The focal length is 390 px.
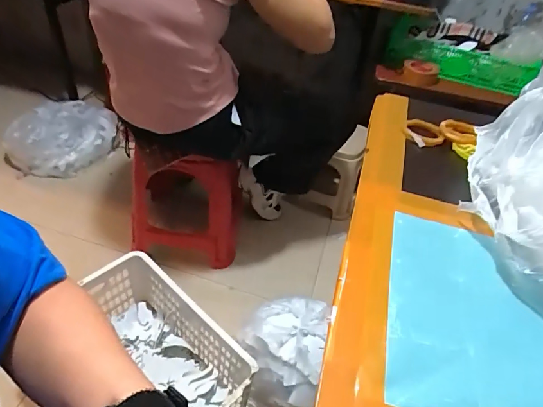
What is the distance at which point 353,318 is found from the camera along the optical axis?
35.1 centimetres

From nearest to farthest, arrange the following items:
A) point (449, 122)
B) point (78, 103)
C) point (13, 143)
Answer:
point (449, 122) < point (13, 143) < point (78, 103)

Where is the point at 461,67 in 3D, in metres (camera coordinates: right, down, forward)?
(0.635, -0.456, 1.331)

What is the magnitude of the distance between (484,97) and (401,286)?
4.074 feet

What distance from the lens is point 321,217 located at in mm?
1529

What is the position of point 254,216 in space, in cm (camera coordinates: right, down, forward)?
(-6.7, 5.0, 147.8)

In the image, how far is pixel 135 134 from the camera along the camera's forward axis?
3.208 feet

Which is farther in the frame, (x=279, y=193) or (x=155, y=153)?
(x=279, y=193)

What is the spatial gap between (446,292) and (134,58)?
0.722 m

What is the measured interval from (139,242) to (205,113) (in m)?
0.553

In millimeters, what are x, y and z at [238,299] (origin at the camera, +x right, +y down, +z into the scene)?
(-101, 292, 1190)

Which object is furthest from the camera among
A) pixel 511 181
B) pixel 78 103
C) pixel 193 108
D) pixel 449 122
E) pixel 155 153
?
pixel 78 103

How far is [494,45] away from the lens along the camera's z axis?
1309mm

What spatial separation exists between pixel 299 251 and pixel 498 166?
949 mm

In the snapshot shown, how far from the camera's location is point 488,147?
0.493 metres

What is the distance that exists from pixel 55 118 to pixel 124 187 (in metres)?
0.358

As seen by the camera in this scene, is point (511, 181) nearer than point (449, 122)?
Yes

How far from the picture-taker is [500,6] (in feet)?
5.483

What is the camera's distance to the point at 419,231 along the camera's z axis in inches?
17.09

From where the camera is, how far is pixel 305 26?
0.889 m

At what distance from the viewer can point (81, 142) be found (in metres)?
1.506

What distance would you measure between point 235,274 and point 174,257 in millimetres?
213

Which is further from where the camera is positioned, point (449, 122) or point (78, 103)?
point (78, 103)
